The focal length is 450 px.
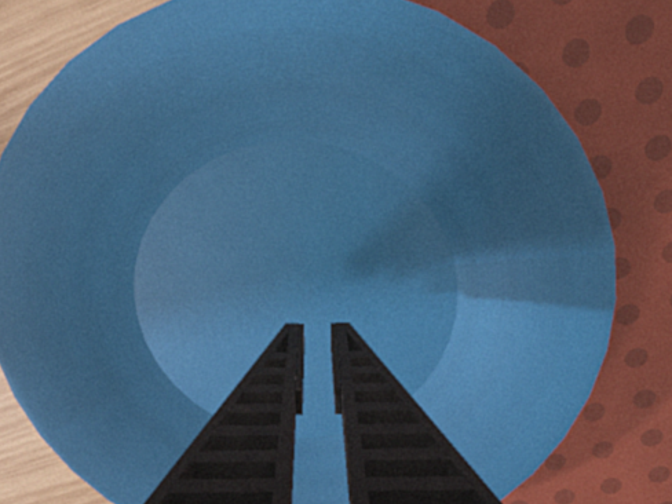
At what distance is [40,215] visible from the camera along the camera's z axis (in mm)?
154

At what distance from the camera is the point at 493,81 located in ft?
0.45

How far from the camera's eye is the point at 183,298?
0.18 meters

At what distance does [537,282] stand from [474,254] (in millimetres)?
24

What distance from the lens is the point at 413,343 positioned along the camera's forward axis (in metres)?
0.19

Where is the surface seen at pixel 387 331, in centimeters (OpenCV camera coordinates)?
(2.0, 3.2, 18.6)

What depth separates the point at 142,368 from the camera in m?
0.19

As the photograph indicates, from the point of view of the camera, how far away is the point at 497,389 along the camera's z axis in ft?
0.61

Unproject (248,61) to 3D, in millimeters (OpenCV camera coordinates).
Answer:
(-28, -62, 140)

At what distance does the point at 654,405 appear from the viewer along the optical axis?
20.6 cm

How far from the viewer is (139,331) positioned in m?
0.18

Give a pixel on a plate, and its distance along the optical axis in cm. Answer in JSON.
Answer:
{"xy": [294, 212], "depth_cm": 16.9}
